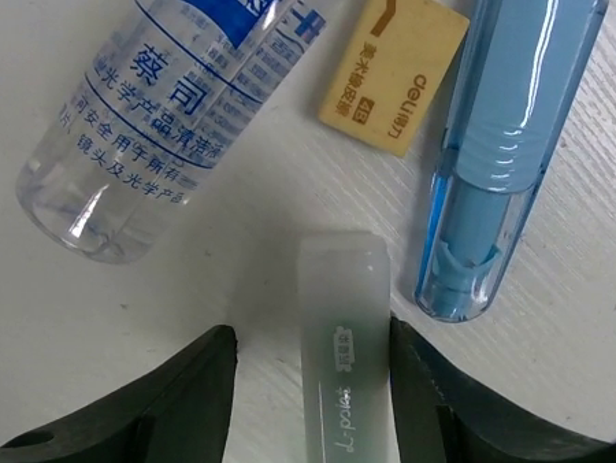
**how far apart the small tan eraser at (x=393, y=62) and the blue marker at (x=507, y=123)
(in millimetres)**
28 millimeters

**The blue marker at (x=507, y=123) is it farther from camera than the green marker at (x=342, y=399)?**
No

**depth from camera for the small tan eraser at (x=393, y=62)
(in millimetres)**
116 millimeters

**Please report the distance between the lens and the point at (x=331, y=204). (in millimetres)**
137 millimeters

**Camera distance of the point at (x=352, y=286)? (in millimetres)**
135 millimeters

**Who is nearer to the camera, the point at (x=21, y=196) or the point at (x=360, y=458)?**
The point at (x=21, y=196)

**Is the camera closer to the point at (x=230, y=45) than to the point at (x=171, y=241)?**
Yes

